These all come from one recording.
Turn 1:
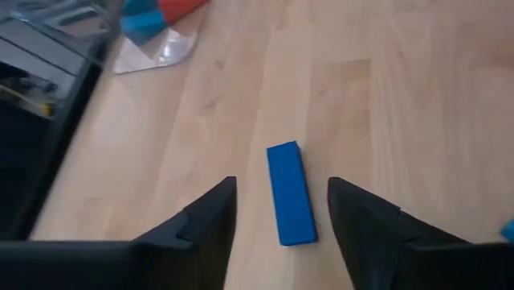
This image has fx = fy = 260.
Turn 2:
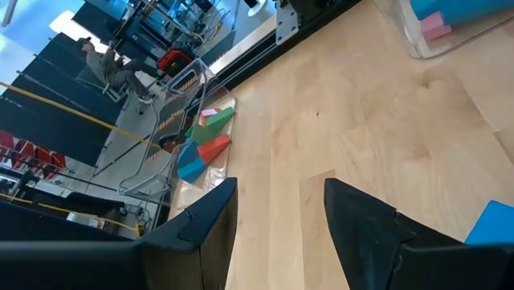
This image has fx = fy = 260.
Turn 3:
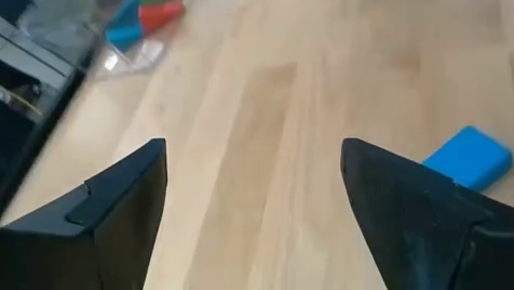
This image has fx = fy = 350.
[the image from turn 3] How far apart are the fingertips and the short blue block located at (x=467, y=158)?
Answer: The straight-line distance between the gripper tips and the short blue block located at (x=467, y=158) is 13.4 centimetres.
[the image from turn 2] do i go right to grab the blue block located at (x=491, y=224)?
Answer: yes
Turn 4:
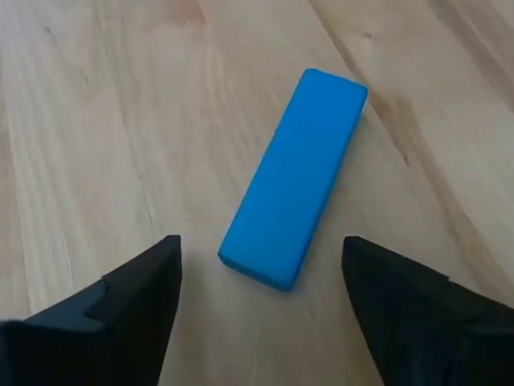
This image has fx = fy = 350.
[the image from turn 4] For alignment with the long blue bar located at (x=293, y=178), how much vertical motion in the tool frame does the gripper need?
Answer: The up/down offset of the long blue bar located at (x=293, y=178) from the tool axis, in the gripper's frame, is 2.3 centimetres up.
